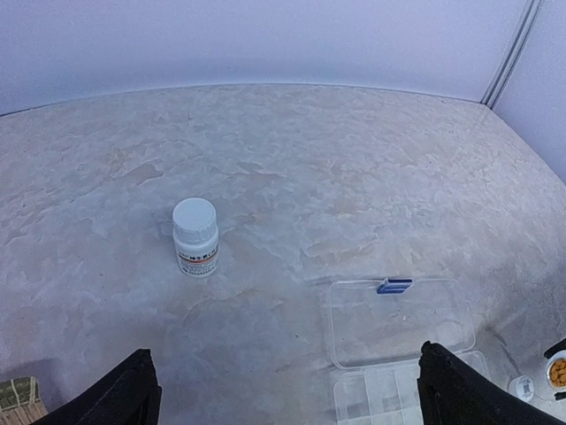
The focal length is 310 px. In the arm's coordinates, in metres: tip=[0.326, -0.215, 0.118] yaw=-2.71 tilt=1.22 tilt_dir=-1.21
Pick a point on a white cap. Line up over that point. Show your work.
White cap: at (193, 212)
Going straight down, the gripper lands at: (257, 410)
Gap right in the picture ~ -0.051 m
Gap up in the picture ~ 0.111 m
Picture right, in the arm's axes = (cos(yaw), sin(yaw)) = (cos(-2.71), sin(-2.71)) = (-0.908, -0.418)
Picture up, in the arm's axes = (-sin(yaw), cos(yaw)) = (0.418, -0.908)
Move = gap right * picture right + gap up * picture up = -0.051 * (-0.908, -0.418) + 0.111 * (0.418, -0.908) = (0.093, -0.079) m
Goal = tip + move = (0.326, -0.215) + (0.093, -0.079) = (0.419, -0.294) m
Distance to move = sqrt(0.093**2 + (-0.079)**2) = 0.122 m
Lined up before the move (within 0.02 m)? 0.122 >= 0.02, so no
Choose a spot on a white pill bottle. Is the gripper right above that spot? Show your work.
White pill bottle: at (195, 229)
Going straight down, the gripper lands at: (257, 410)
Gap right in the picture ~ -0.047 m
Gap up in the picture ~ 0.098 m
Picture right, in the arm's axes = (cos(yaw), sin(yaw)) = (cos(-2.71), sin(-2.71)) = (-0.908, -0.418)
Picture up, in the arm's axes = (-sin(yaw), cos(yaw)) = (0.418, -0.908)
Move = gap right * picture right + gap up * picture up = -0.047 * (-0.908, -0.418) + 0.098 * (0.418, -0.908) = (0.084, -0.069) m
Goal = tip + move = (0.326, -0.215) + (0.084, -0.069) = (0.410, -0.284) m
Distance to move = sqrt(0.084**2 + (-0.069)**2) = 0.109 m
Lined up (within 0.02 m)? 0.109 >= 0.02, so no
